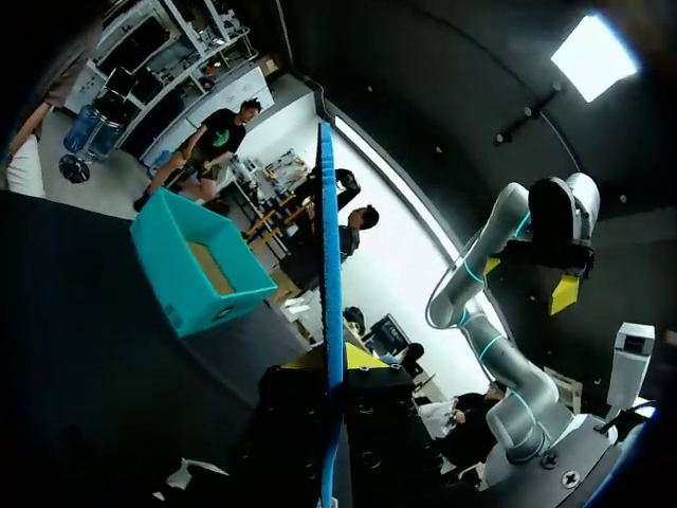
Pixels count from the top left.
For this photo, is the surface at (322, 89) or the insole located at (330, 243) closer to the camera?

insole located at (330, 243)

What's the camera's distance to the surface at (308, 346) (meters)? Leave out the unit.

0.97

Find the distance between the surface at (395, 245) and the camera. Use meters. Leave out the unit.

3.27

